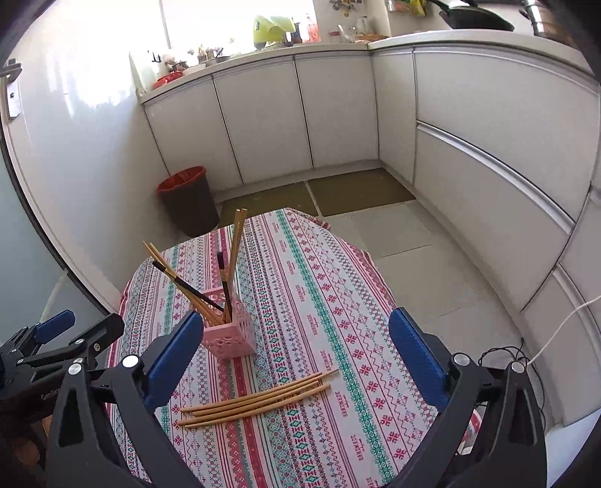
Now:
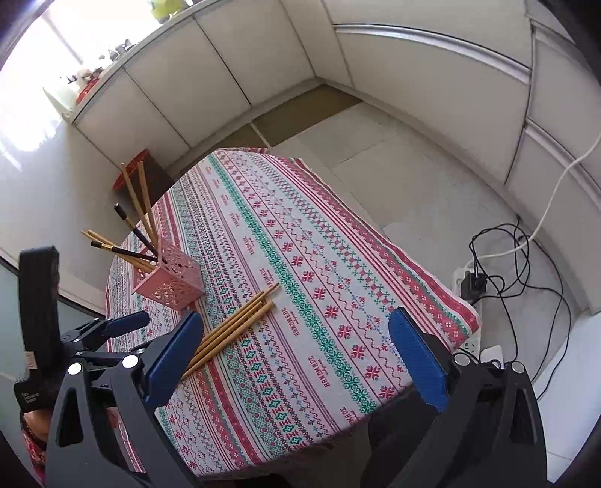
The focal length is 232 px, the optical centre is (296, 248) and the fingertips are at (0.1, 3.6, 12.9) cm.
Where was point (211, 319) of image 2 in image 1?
[258, 381]
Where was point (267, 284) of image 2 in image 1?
[326, 367]
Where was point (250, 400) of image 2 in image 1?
[283, 461]
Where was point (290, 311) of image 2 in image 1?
[343, 395]
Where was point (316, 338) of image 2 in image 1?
[361, 421]
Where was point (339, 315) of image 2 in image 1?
[385, 406]
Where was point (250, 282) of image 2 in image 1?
[309, 360]
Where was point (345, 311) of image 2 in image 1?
[390, 404]
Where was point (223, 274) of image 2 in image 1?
[280, 343]
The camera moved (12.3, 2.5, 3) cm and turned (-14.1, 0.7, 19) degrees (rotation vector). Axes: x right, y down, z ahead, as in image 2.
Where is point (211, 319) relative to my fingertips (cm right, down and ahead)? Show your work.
Match in image 1: (258, 381)
Lens distortion: too large to triangulate
Depth ≈ 32.2 cm
Right of the camera ≈ -12.9 cm
Down from the camera ≈ 10.8 cm
From the fingertips = (right, down, depth) - fingertips = (-12.9, 10.8, 32.2) - (0.1, 3.6, 12.9) = (-13.0, 7.2, 19.3) cm
Would closing now pinch that exact spot? no
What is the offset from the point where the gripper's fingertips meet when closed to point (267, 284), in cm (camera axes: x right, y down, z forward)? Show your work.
Match in image 1: (326, 367)
Lens distortion: too large to triangulate
Depth ≈ 31.4 cm
Right of the camera ≈ -4.0 cm
Down from the camera ≈ 5.1 cm
From the fingertips = (right, down, depth) - fingertips = (-4.0, 5.1, 31.4) - (0.1, 3.6, 12.9) = (-4.1, 1.5, 18.5) cm
Would closing now pinch that exact spot? no
